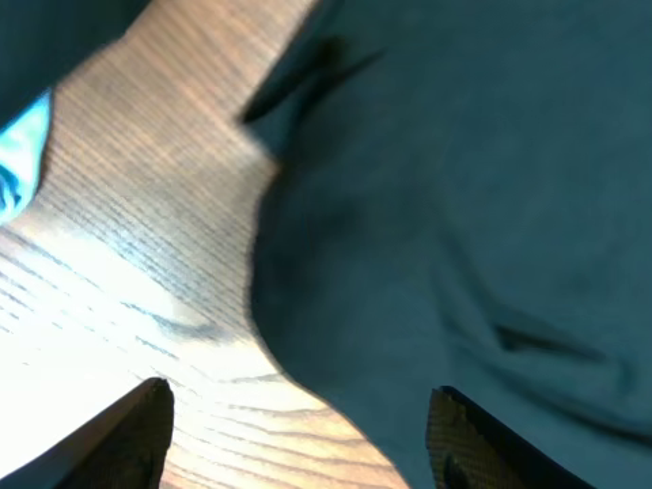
### If you measured from the camera, would the point at 173,222 or the point at 146,431 be closer?
The point at 146,431.

### If you measured from the camera, would the point at 45,71 or the point at 370,117 be closer?
The point at 45,71.

### If you measured from the camera, would the point at 109,440 or the point at 247,330 be closer?
The point at 109,440.

